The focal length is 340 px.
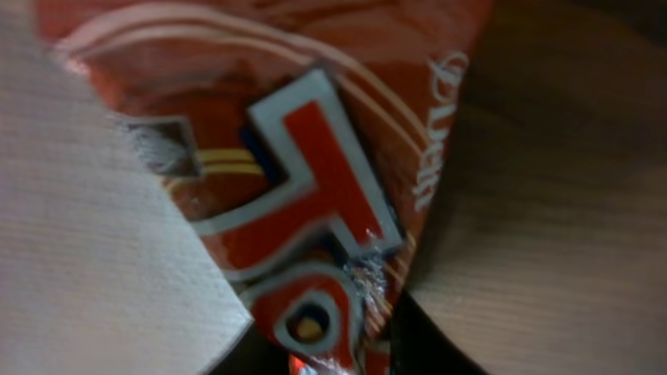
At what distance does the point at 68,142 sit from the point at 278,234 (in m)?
0.054

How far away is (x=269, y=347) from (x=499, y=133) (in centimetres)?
6.1

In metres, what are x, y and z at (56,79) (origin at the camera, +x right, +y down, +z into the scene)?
(-0.055, -0.021, 0.067)

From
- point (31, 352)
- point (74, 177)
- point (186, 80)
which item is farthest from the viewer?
point (31, 352)

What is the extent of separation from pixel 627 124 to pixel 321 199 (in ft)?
0.202

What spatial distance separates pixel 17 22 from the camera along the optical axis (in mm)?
61

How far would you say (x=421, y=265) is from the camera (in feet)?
0.293

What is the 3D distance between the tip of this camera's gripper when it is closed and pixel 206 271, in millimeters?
36

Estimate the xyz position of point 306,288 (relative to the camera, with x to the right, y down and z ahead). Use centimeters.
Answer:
(-0.5, 2.0, 6.5)

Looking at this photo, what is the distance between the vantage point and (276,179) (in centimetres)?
5.9

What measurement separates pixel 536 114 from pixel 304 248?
52mm

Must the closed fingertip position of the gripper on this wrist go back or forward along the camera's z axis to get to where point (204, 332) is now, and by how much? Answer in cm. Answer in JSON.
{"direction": "forward", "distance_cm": 1.8}

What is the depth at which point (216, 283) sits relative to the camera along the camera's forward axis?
0.322 feet

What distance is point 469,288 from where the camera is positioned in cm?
9.3

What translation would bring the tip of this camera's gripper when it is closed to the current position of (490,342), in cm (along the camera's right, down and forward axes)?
(5.1, 1.5, 1.2)

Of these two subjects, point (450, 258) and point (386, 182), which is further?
point (450, 258)

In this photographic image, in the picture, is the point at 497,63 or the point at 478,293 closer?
the point at 497,63

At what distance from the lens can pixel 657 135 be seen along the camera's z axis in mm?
67

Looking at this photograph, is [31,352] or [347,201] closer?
[347,201]

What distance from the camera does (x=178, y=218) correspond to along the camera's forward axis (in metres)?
0.085

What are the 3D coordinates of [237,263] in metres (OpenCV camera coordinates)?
(-0.017, 0.014, 0.062)

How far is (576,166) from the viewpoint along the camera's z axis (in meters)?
0.071

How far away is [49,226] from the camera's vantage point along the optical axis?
0.089 meters

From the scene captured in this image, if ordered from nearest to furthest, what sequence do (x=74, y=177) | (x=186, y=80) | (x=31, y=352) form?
(x=186, y=80) < (x=74, y=177) < (x=31, y=352)

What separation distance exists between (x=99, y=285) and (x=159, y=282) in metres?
0.020

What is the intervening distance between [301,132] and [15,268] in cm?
10.4

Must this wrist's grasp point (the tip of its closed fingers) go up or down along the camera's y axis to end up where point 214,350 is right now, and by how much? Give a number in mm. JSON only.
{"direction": "down", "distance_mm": 23}
